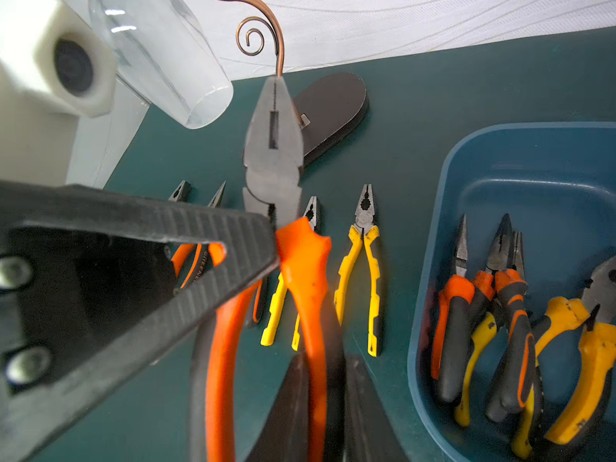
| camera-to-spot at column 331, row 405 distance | 76 millimeters |
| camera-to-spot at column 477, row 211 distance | 259 millimeters |
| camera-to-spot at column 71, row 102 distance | 94 millimeters |
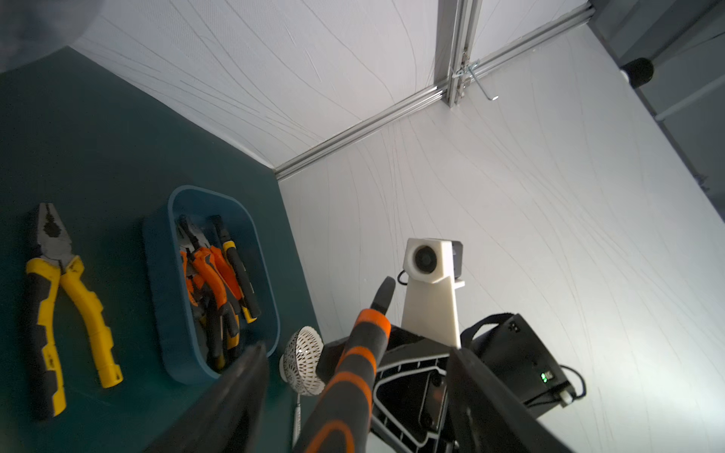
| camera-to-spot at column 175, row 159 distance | 429 millimeters |
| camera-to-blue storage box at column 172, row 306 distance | 289 millimeters |
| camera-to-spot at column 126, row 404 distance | 251 millimeters |
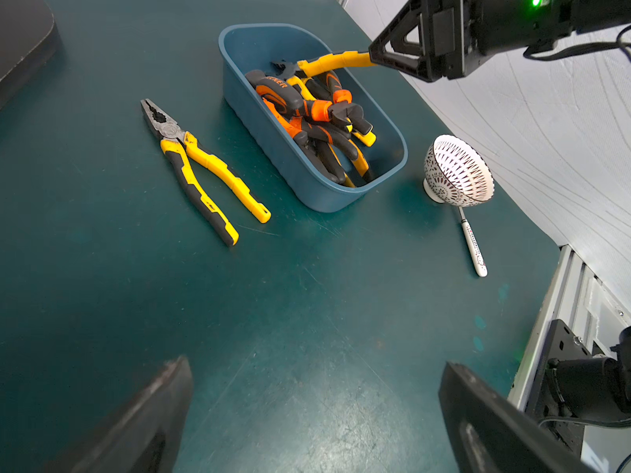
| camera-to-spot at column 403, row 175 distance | 415 millimeters |
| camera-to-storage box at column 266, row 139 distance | 299 millimeters |
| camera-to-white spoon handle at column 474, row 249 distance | 388 millimeters |
